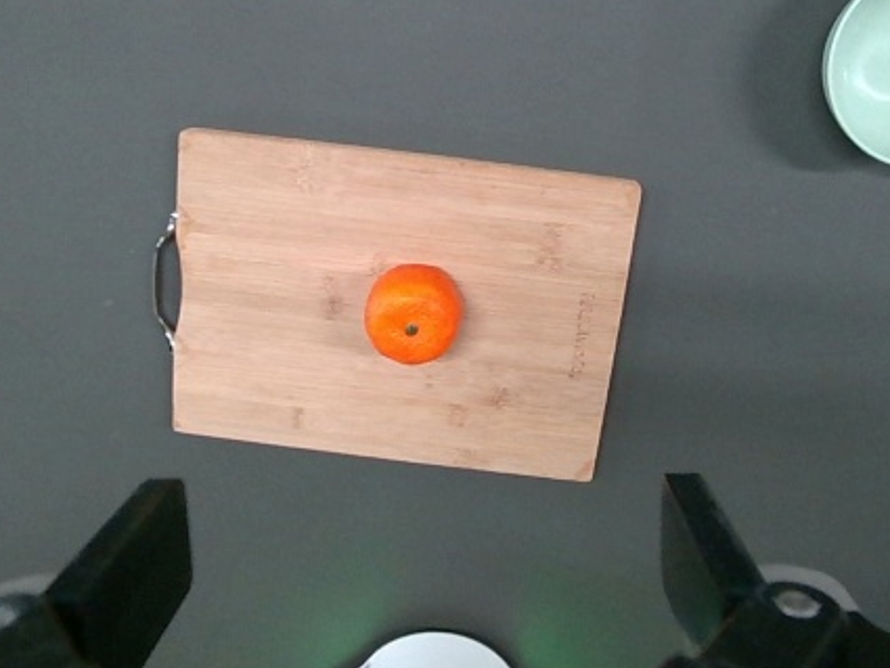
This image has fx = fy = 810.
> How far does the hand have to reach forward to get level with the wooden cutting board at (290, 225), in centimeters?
42.8 centimeters
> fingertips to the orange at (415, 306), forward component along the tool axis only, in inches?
15.0 inches
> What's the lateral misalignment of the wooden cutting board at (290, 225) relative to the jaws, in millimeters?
Left 128 millimeters
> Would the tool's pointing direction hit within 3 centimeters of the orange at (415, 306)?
No
